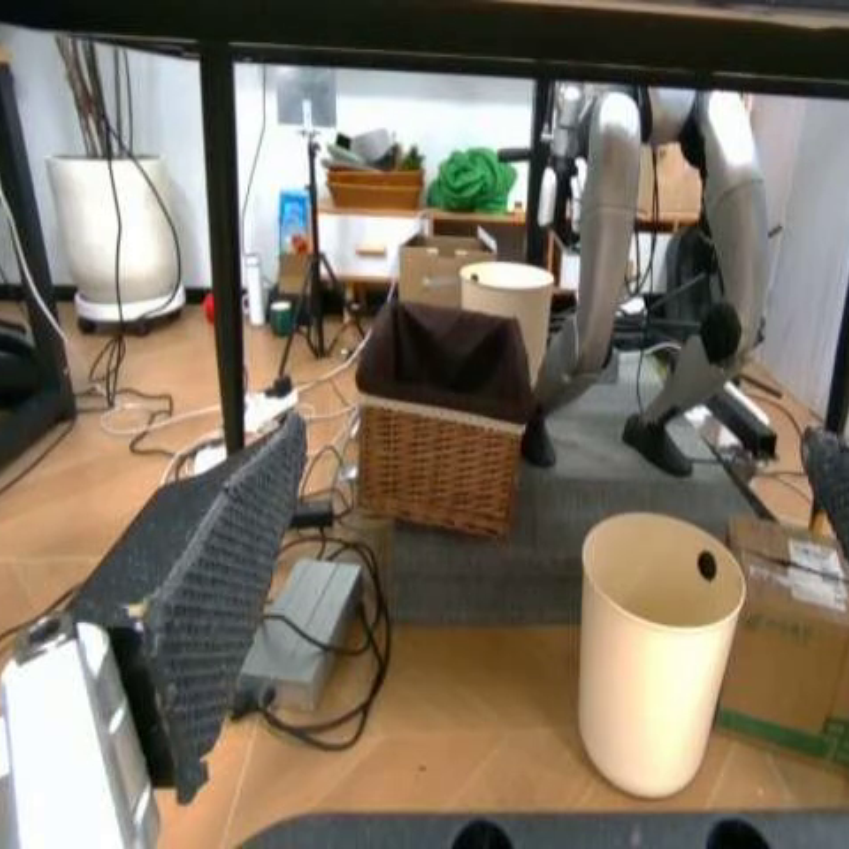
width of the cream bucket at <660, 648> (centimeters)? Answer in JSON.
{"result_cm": 19.6}

